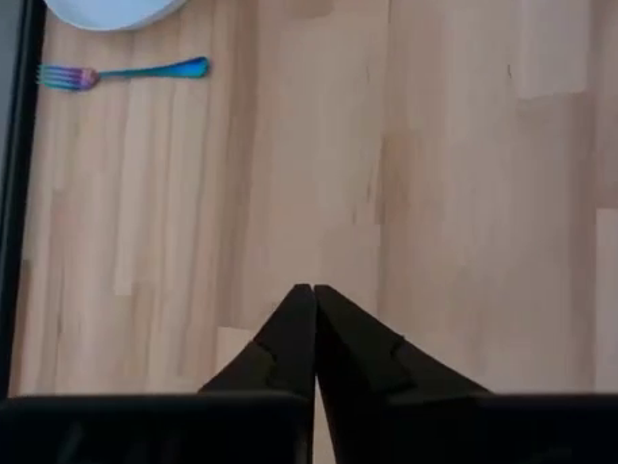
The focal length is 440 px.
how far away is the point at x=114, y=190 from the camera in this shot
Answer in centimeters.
42.7 cm.
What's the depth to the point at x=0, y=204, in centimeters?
Close to 45.4 cm.
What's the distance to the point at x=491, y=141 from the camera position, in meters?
That's 0.325 m.
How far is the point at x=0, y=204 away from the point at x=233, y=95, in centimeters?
approx 29.2 cm
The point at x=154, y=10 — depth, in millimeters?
The point at x=154, y=10 sits about 399 mm away.
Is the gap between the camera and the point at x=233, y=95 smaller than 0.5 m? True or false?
True.
